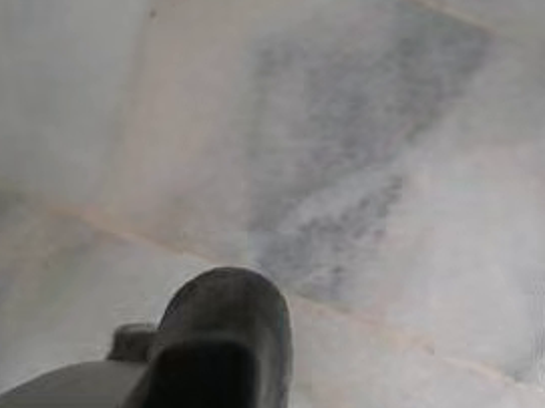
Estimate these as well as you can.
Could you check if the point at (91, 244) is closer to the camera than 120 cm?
Yes

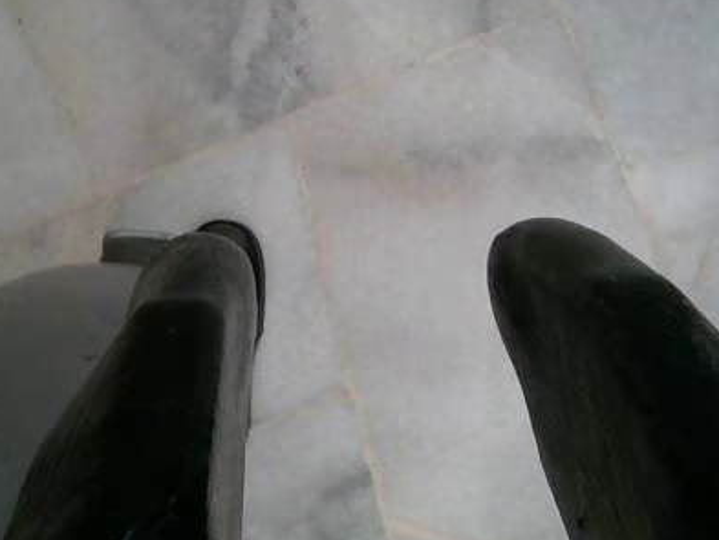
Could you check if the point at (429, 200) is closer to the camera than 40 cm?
No

